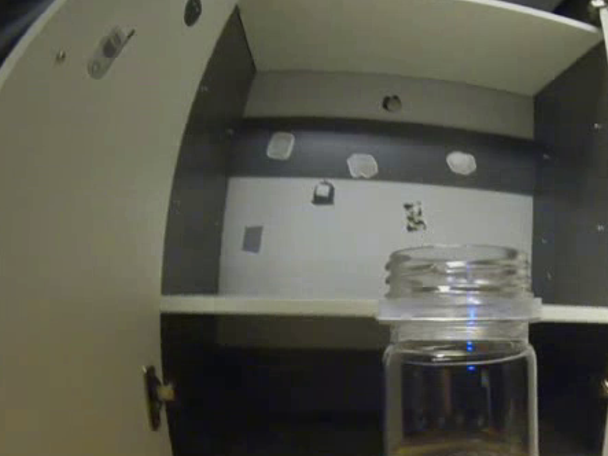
Question: What's the z-distance of the spot at pixel (x=481, y=191) from the camera? (in metres) Just the number.
Answer: 0.638

Question: closest to cam between the spot at pixel (x=350, y=157) and the spot at pixel (x=593, y=271)?
Answer: spot at pixel (x=593, y=271)

Question: For my depth test, please say which of the spot at pixel (x=313, y=67) and the spot at pixel (x=143, y=190) is the farther object.
Answer: spot at pixel (x=313, y=67)

Question: Find the distance between the spot at pixel (x=500, y=88) and the camera. (in metres) Just the number.
Answer: 0.682

Question: the depth at the spot at pixel (x=461, y=312)? (in metres) Just the number.
Answer: 0.088

Question: dist the spot at pixel (x=350, y=157) to the spot at pixel (x=461, y=312)? (in metres) Just the number.
Answer: 0.594

